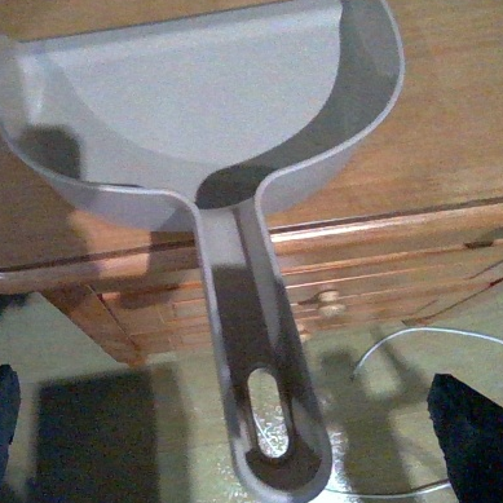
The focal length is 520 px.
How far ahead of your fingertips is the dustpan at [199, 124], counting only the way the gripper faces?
About 245 mm.
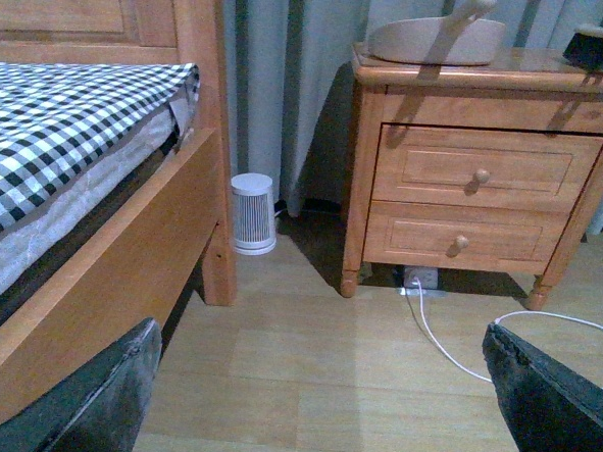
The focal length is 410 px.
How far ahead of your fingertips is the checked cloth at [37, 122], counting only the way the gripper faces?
About 271 mm.
